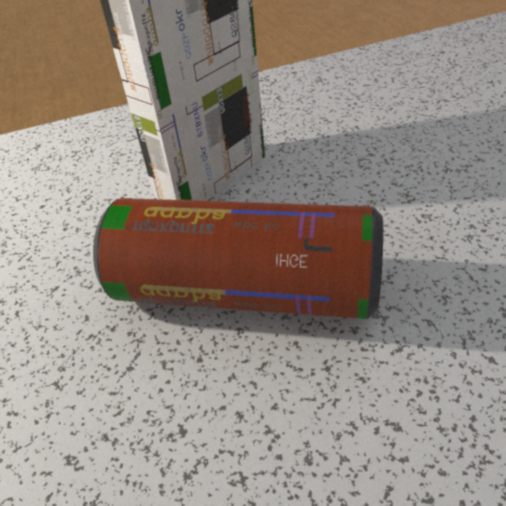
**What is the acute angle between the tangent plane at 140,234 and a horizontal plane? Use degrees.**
30

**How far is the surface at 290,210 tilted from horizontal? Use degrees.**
11

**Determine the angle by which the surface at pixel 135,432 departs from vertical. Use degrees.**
90

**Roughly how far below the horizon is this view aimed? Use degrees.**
43

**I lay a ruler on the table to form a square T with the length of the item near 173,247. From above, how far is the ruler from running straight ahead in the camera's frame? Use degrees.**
10

